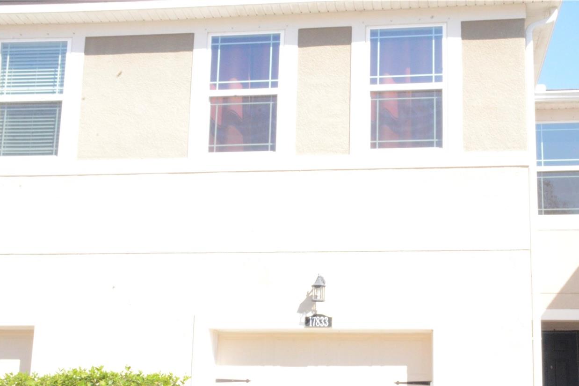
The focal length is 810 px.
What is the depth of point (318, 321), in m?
8.785
